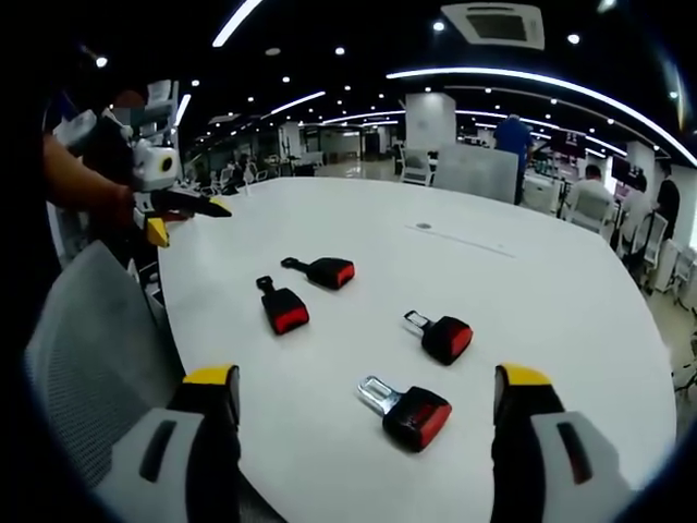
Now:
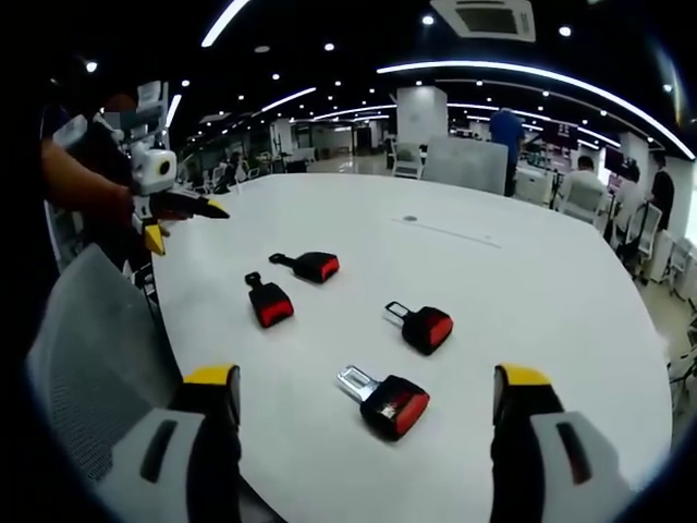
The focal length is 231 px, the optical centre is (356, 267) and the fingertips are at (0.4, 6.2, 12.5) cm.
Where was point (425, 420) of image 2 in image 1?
[447, 430]
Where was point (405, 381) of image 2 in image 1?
[429, 393]
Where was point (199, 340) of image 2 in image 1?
[207, 344]
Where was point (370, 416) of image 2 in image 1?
[393, 429]
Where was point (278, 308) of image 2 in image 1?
[293, 315]
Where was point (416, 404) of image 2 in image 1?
[440, 416]
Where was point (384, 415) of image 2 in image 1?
[408, 427]
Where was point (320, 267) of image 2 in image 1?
[336, 273]
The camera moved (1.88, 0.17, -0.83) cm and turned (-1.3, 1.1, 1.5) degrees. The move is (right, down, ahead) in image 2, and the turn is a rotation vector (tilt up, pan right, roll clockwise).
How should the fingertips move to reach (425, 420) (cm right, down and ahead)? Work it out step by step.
Match in image 1: (447, 430)
Lens distortion: too large to triangulate
Estimated depth: about 17.2 cm
Right of the camera: about 6.3 cm
Down from the camera: about 14.1 cm
From the fingertips = (right, down, depth) - fingertips = (6.3, 14.1, 17.2) - (0.4, 6.2, 12.5) = (5.9, 7.9, 4.7) cm
Is that point where the fingertips would close? no
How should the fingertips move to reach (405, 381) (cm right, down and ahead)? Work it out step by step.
Match in image 1: (429, 393)
Lens distortion: too large to triangulate
Estimated depth: about 18.2 cm
Right of the camera: about 4.3 cm
Down from the camera: about 10.1 cm
From the fingertips = (right, down, depth) - fingertips = (4.3, 10.1, 18.2) - (0.4, 6.2, 12.5) = (3.9, 3.9, 5.7) cm
Is that point where the fingertips would close? no
